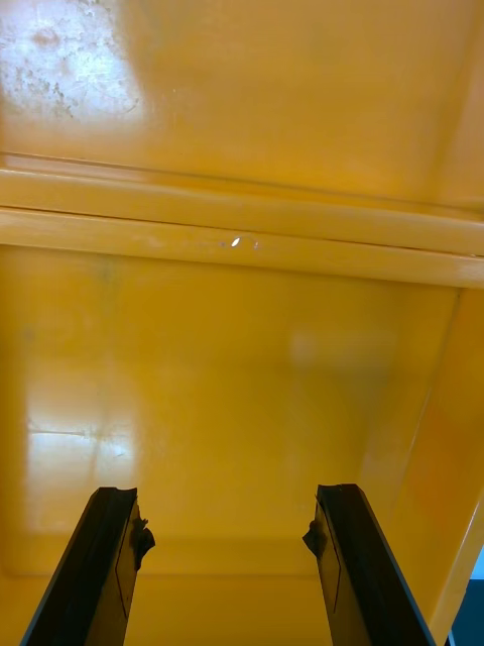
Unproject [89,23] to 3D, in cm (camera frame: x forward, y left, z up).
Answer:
(19.3, 7.0, 14.2)

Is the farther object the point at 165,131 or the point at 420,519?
the point at 420,519

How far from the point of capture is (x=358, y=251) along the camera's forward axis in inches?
6.95

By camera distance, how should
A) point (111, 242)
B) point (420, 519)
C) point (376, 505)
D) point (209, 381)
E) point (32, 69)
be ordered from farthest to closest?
1. point (376, 505)
2. point (420, 519)
3. point (209, 381)
4. point (32, 69)
5. point (111, 242)

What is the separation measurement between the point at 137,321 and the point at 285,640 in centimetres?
26.5

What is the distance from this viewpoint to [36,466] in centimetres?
27.4

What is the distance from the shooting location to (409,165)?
0.227m

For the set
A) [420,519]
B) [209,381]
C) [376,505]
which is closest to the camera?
[209,381]

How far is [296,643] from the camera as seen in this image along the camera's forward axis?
29.3 centimetres

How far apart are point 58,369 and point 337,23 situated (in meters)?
0.252

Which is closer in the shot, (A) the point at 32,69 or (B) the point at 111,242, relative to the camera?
(B) the point at 111,242

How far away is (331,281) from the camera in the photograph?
246mm

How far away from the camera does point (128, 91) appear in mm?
204

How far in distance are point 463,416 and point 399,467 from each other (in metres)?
0.071

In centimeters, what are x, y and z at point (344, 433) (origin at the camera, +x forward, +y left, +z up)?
(28.5, -8.1, -8.7)

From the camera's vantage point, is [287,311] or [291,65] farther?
[287,311]

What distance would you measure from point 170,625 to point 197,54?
381 millimetres

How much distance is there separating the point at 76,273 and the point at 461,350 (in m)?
0.249

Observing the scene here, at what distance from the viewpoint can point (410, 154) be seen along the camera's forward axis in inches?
8.89

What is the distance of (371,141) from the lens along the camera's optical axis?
22.2 centimetres

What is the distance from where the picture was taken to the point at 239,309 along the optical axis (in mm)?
247

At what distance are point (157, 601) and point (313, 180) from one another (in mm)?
328

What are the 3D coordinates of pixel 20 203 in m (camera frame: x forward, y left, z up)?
(0.159, 0.085, 0.044)
